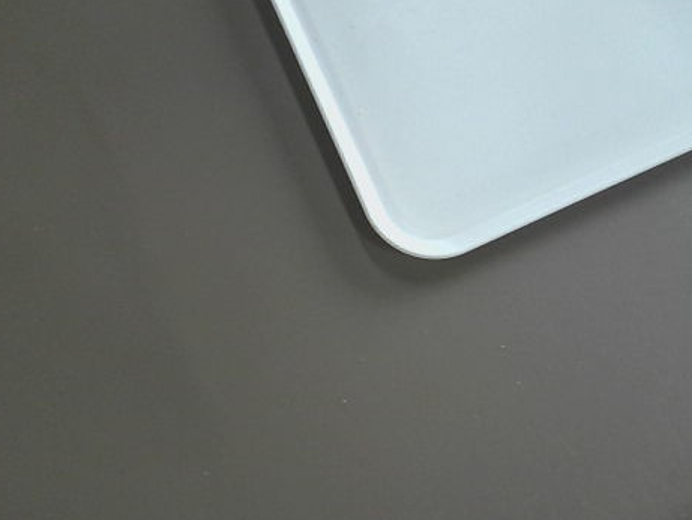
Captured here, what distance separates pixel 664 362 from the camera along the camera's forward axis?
0.324 metres

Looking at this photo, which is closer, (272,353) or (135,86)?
(272,353)

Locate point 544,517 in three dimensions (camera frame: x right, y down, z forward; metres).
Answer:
(0.090, 0.117, 0.311)

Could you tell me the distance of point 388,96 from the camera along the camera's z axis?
1.136 feet

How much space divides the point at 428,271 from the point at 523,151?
0.076 meters

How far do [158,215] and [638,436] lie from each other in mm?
248

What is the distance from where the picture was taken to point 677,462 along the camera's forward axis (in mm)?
316

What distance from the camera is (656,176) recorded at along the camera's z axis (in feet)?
1.121

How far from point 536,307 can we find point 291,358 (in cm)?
11.8

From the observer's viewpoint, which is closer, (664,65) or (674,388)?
(674,388)

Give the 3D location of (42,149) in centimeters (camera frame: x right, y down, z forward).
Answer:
(-14.5, -5.3, 34.2)

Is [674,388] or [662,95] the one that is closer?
[674,388]

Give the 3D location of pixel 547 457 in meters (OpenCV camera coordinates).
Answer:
(0.093, 0.091, 0.315)

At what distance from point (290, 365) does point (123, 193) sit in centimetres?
11.5

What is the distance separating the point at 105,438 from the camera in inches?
12.45

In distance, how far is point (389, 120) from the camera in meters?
0.343

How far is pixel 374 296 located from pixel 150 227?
111 mm

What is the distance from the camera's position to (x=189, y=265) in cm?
33.1

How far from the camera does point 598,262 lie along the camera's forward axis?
33.3cm

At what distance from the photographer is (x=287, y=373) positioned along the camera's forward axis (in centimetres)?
32.1

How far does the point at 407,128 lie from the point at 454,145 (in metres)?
0.024
